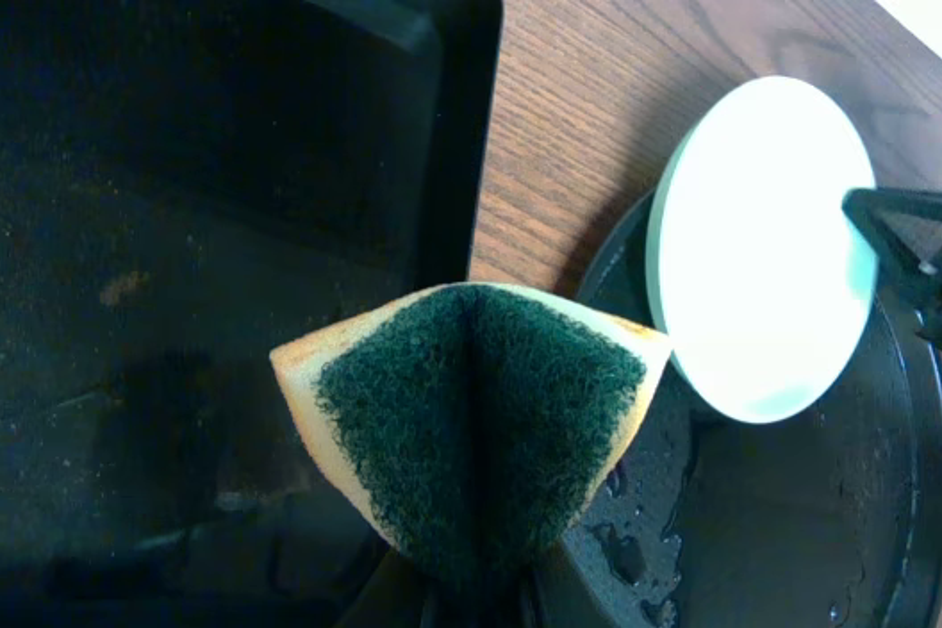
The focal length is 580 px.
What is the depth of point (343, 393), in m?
0.074
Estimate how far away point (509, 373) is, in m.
0.079
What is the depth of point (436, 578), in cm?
7.2
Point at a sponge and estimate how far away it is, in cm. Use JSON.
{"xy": [468, 395], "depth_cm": 8.0}
